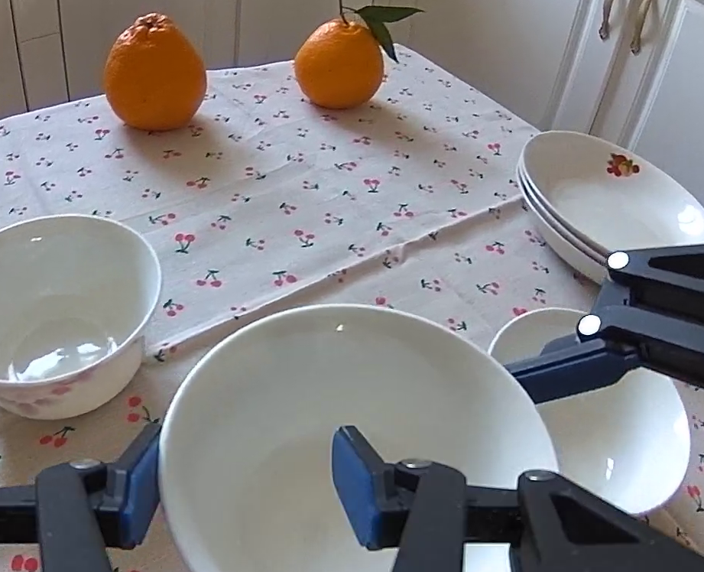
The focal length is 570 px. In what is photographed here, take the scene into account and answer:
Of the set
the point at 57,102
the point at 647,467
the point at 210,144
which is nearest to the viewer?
the point at 647,467

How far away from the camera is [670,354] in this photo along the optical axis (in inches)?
5.96

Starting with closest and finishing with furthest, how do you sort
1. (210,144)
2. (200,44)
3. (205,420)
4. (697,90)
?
(205,420)
(210,144)
(697,90)
(200,44)

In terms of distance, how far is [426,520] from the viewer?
85mm

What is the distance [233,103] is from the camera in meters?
0.48

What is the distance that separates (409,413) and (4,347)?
203 mm

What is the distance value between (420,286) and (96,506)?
0.901ft

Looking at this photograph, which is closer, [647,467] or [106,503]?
[106,503]

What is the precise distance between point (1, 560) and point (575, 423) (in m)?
0.29

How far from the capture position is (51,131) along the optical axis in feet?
1.34

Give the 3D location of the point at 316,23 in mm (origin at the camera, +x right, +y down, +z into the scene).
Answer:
(-66, -620, 1247)

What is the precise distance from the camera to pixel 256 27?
1159mm

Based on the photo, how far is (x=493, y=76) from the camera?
3.696ft

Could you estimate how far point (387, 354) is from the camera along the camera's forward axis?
18.3 centimetres

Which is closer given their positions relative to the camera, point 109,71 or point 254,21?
point 109,71

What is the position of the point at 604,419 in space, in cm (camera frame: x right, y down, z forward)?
(14.2, 7.1, 28.8)

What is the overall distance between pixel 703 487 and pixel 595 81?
857 mm

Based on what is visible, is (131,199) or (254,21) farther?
(254,21)

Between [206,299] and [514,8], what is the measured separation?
986mm

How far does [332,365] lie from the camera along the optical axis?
181 mm

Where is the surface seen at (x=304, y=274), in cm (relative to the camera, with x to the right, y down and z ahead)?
(-2.8, -0.7, 34.1)

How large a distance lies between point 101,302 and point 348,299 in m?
0.14

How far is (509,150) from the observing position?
1.674 feet
